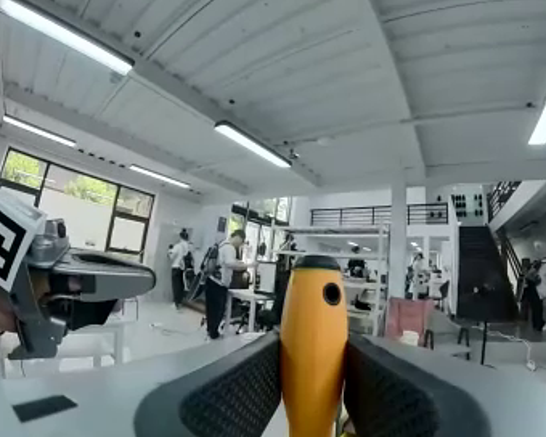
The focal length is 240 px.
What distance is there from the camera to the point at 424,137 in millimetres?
2604

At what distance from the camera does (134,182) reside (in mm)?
5778

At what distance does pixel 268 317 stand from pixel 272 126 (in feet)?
8.511

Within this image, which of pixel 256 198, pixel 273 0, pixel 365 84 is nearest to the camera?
pixel 273 0

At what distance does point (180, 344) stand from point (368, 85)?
392.5 cm

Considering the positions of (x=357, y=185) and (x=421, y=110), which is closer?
(x=421, y=110)

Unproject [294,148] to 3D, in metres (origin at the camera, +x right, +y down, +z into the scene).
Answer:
(0.314, -1.063, 3.607)

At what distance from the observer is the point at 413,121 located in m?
2.011

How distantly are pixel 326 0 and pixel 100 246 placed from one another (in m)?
6.351

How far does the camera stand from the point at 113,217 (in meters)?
5.579

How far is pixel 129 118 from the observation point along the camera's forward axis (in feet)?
10.675

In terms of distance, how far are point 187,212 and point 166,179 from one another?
1.790 m

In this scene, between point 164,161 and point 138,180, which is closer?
point 164,161

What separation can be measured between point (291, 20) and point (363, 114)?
135.4 centimetres

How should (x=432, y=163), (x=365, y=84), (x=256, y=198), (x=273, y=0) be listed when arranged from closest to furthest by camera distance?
1. (x=273, y=0)
2. (x=365, y=84)
3. (x=432, y=163)
4. (x=256, y=198)

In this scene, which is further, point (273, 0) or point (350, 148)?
point (350, 148)

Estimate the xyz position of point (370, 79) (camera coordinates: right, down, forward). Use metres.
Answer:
(0.857, -1.289, 1.935)

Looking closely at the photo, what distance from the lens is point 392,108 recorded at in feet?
7.376

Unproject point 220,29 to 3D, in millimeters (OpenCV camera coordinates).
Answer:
(-470, -1517, 1697)

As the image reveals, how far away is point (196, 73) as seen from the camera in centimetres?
225.6

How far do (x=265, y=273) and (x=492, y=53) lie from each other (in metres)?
3.564

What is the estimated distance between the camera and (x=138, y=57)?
2.025 meters

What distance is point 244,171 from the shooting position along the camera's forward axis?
487.2cm
